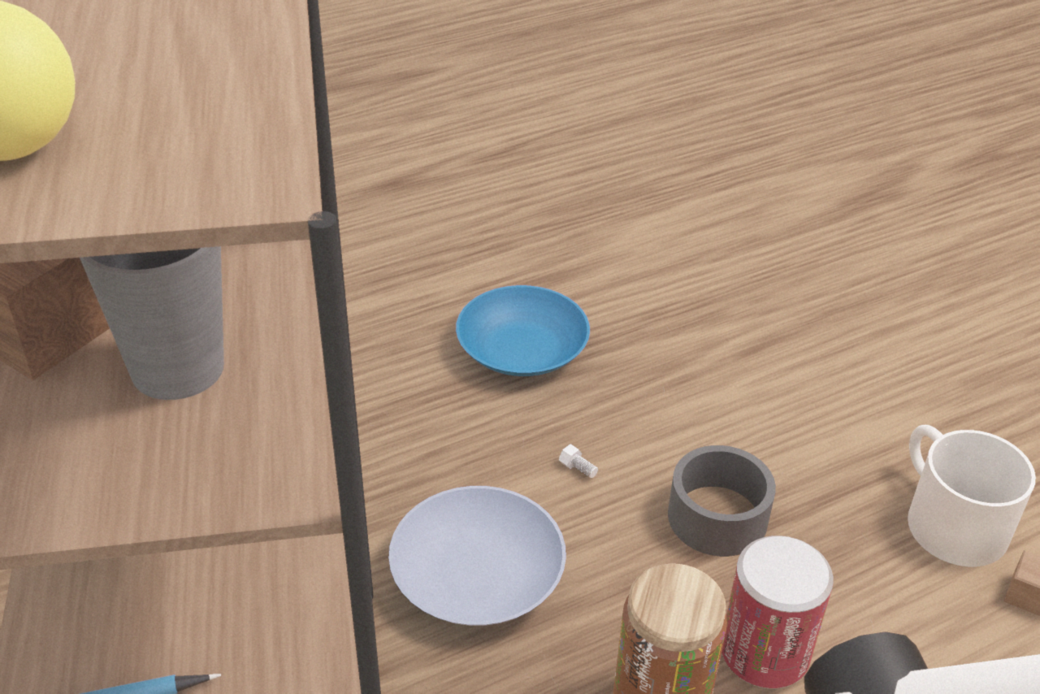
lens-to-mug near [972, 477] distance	46.0 inches
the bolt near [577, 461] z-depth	46.9 inches
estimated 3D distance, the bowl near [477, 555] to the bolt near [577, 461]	5.6 inches
